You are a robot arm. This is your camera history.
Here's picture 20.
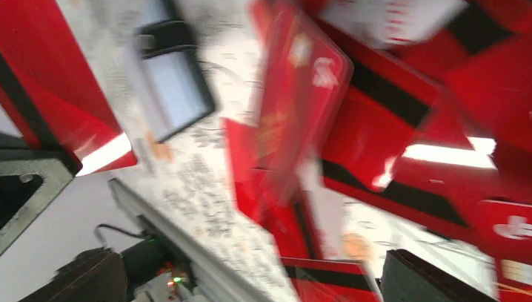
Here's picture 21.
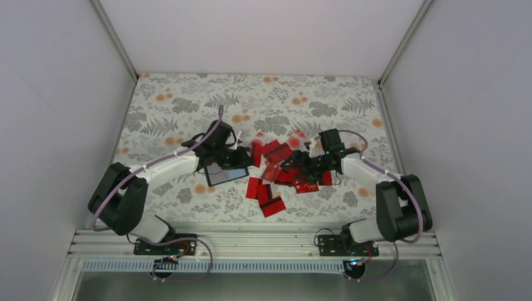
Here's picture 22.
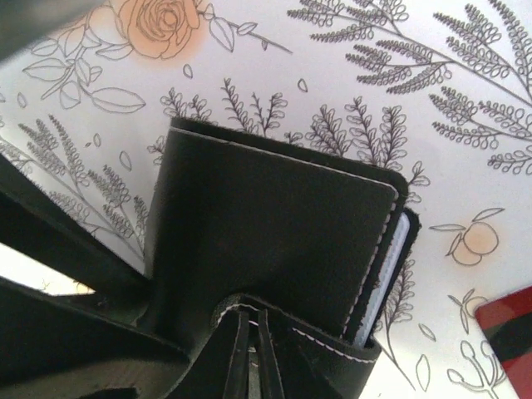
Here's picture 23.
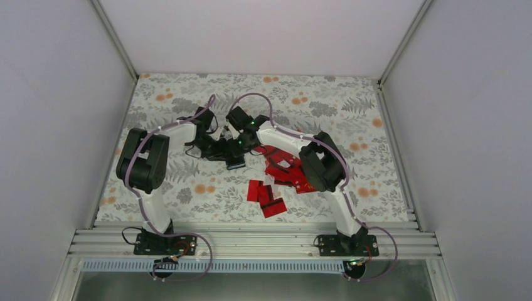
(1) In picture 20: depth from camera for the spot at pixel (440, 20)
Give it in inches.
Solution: It's about 4.1 inches away.
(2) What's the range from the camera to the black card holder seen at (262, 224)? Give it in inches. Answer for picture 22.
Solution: Depth: 3.8 inches.
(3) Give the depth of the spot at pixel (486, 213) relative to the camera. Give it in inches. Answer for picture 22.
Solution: Approximately 4.1 inches.
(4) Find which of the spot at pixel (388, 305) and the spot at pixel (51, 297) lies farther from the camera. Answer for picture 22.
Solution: the spot at pixel (388, 305)
